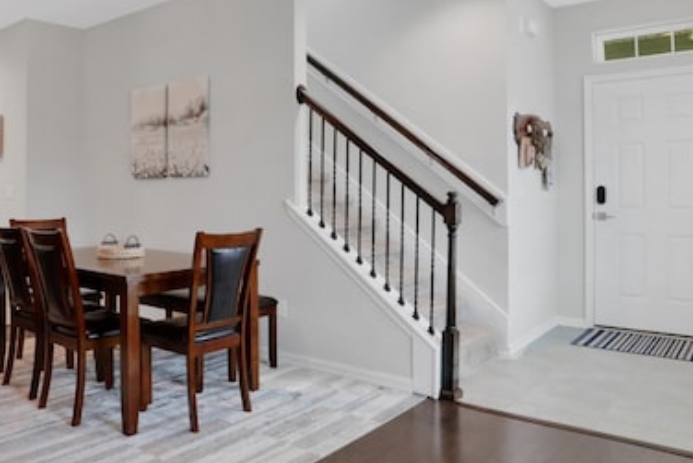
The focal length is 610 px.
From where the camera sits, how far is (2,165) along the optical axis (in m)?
5.73

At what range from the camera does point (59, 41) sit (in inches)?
224

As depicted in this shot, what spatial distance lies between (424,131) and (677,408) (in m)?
2.55

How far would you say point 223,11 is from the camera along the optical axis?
462 cm

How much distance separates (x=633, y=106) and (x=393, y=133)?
200 centimetres

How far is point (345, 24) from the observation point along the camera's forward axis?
18.1 ft

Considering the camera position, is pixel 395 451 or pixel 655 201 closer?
pixel 395 451

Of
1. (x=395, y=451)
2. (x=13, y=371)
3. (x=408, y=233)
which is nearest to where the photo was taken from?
(x=395, y=451)

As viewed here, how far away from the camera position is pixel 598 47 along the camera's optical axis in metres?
5.32

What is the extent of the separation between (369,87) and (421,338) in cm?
249

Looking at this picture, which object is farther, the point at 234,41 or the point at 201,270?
the point at 234,41

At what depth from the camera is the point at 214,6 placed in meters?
4.68

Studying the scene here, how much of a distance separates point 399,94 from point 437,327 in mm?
1989

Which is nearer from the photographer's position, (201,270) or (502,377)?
(201,270)

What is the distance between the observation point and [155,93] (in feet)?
16.8

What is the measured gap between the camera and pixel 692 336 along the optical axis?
5085 millimetres

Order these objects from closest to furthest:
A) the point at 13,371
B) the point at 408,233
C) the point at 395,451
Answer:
the point at 395,451 → the point at 13,371 → the point at 408,233

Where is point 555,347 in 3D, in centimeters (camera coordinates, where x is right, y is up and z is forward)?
(157, -86, 480)

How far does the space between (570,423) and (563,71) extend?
3333mm

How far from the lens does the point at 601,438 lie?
10.1 feet

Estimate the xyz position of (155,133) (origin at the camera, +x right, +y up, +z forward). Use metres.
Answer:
(-1.65, 0.85, 5.17)

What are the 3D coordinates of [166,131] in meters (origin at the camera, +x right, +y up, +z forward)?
(-1.53, 0.85, 5.08)

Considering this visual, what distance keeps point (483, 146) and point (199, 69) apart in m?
2.31
